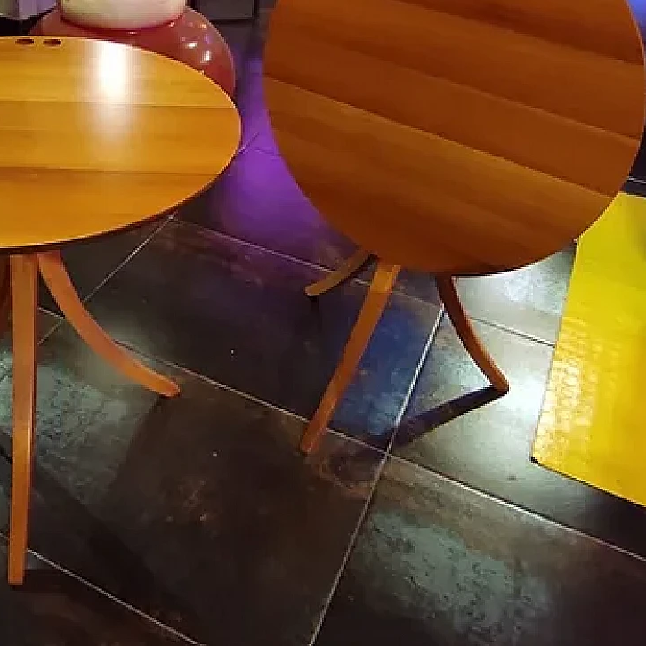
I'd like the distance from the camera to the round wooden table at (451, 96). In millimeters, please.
1564 millimeters.

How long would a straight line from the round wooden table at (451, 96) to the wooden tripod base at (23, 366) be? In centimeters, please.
Estimated: 69.8 centimeters.

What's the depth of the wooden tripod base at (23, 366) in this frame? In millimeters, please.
Looks like 1584 millimeters.

